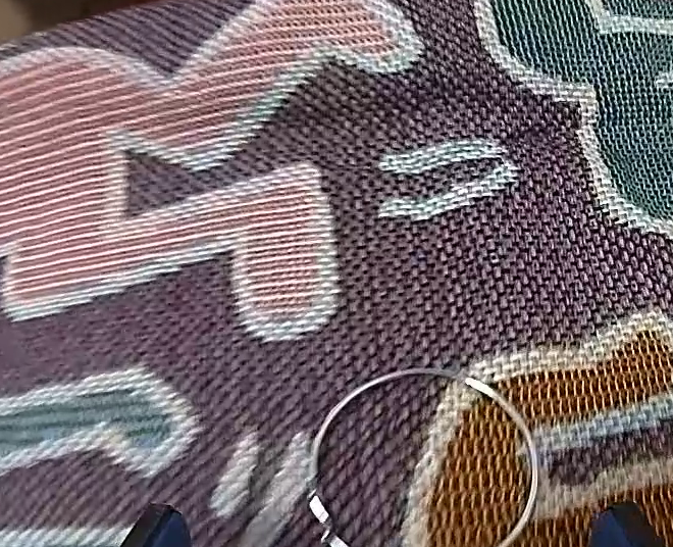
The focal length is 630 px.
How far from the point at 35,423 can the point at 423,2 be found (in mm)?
171

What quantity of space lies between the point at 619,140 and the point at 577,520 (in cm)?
11.9

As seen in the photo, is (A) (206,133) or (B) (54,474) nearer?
(B) (54,474)

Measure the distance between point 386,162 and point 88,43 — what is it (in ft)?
0.360

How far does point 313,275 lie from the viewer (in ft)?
0.556

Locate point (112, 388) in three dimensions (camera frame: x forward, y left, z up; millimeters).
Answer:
(159, 60, -29)

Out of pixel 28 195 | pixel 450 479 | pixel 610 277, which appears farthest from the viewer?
pixel 28 195

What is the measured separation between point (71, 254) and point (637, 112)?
0.605 ft

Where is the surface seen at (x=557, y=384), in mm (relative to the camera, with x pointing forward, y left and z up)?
(141, -52, -26)

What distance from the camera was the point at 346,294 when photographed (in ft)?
0.539

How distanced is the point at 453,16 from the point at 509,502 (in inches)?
5.70

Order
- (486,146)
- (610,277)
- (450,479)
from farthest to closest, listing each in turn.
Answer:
(486,146) → (610,277) → (450,479)

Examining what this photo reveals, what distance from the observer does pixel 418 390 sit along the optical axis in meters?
0.146

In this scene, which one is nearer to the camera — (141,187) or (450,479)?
(450,479)

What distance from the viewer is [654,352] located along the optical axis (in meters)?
0.143

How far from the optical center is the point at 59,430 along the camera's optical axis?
0.154 m

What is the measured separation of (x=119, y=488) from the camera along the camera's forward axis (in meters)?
0.142

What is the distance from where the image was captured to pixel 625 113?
181 millimetres

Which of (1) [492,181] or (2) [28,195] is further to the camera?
(2) [28,195]

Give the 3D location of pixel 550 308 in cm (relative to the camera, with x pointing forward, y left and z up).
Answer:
(15.2, -5.4, -0.8)

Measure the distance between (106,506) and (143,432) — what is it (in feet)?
0.070

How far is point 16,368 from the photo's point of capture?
16.7 cm

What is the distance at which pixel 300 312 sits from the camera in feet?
0.537
